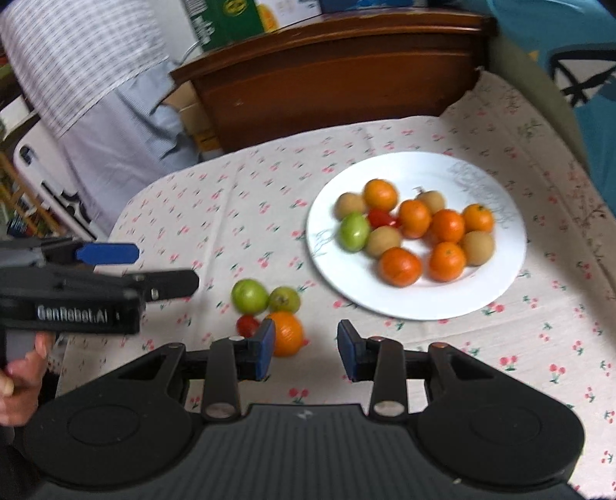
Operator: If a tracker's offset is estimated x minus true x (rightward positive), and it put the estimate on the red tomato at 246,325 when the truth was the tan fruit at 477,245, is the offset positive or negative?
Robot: negative
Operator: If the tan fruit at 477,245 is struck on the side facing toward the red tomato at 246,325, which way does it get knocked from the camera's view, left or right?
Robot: right
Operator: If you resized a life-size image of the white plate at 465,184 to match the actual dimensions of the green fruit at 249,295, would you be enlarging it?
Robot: no
